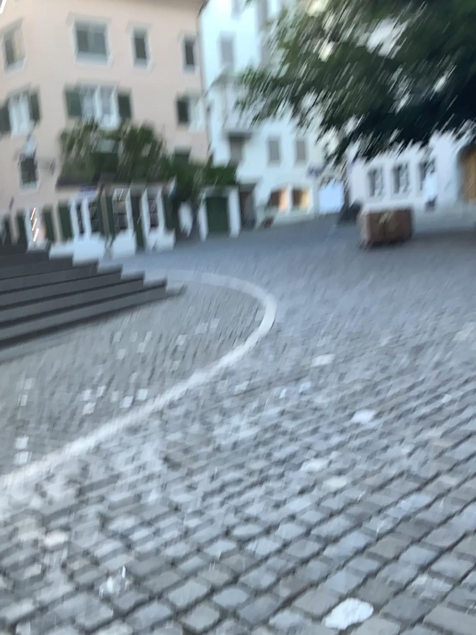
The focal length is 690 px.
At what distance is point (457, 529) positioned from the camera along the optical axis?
2.74m

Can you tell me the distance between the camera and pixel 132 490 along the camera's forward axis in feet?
11.3

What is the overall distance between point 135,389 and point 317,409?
1.32 metres

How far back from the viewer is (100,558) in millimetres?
2783

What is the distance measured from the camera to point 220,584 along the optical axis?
2508mm

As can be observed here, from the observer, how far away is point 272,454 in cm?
372

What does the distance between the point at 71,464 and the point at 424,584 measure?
211cm

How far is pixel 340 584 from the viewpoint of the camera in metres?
2.45

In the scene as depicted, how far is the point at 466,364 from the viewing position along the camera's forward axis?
4862 mm

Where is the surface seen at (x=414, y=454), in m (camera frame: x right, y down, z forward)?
(0.91, 0.71, 3.55)

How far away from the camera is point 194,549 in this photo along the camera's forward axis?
9.14 feet

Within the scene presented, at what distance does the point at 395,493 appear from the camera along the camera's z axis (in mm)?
3133

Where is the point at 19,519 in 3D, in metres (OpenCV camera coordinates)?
(-1.04, 0.96, 3.22)

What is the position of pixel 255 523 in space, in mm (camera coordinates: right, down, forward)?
(78, 890, 2971)
